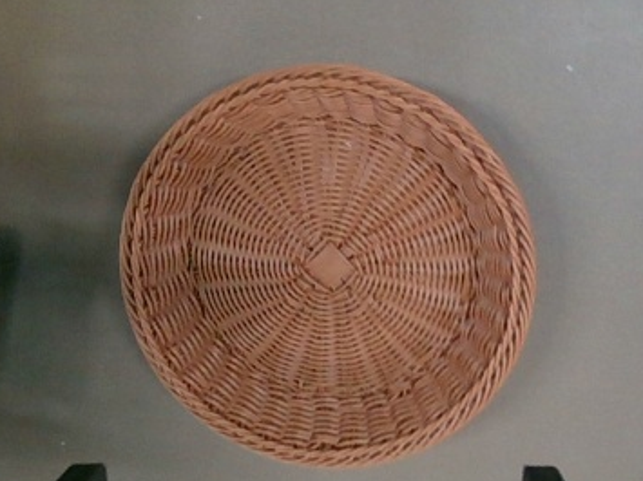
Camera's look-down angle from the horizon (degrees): 73 deg
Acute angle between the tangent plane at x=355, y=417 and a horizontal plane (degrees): 47 deg
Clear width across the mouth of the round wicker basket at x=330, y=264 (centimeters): 27.3 cm
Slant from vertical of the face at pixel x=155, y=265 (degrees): 33 deg
